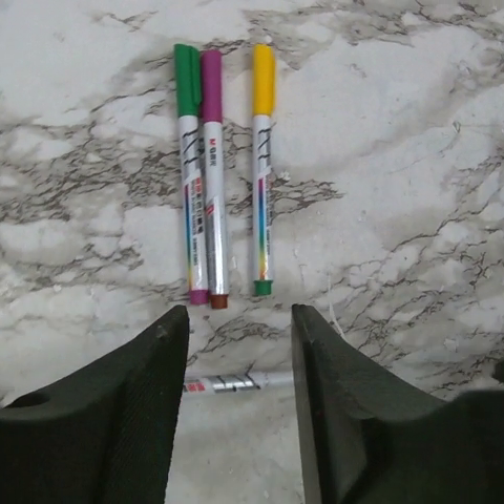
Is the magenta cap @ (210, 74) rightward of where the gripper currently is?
no
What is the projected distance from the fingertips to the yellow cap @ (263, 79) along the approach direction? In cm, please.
roughly 16.0cm
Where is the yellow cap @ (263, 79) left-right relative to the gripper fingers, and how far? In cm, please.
right by 0.9cm
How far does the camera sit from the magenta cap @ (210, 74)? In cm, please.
roughly 24.6cm
